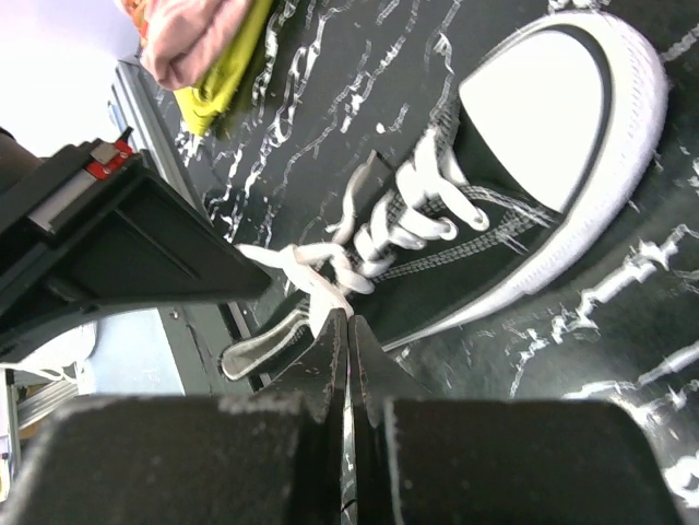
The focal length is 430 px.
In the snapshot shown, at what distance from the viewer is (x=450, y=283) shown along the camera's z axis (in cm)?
19.6

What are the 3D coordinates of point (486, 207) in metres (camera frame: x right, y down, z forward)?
(0.053, -0.024, 0.172)

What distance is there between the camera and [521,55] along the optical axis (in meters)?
0.16

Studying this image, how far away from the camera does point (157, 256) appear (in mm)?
199

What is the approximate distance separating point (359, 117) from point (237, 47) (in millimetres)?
164

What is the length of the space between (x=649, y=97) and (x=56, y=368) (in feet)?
3.28

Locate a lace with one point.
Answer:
(310,279)

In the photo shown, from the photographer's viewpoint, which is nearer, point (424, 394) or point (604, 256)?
point (424, 394)

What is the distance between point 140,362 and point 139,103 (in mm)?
353

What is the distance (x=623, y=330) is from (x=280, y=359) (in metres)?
0.17

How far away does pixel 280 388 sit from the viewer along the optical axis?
0.08 metres

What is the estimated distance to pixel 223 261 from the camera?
21.5 cm

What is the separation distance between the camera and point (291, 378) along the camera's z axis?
87 mm

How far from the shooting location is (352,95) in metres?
0.28

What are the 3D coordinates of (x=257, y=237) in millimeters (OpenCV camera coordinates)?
(-83, -25, 367)

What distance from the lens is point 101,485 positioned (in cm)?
3.0

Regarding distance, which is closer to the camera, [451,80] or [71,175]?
[71,175]

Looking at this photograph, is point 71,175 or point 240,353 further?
point 240,353
